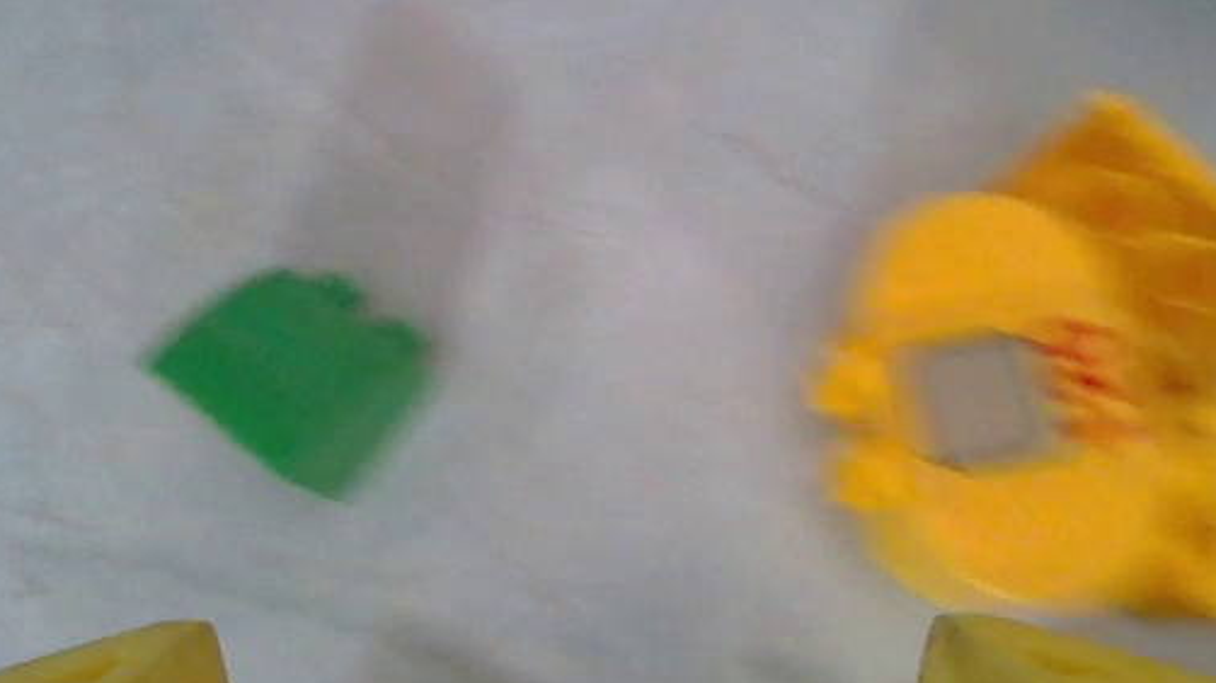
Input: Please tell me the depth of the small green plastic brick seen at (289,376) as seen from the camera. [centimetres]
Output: The depth is 15.5 centimetres.
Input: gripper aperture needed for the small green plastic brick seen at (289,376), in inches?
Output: 1.5 inches, roughly.
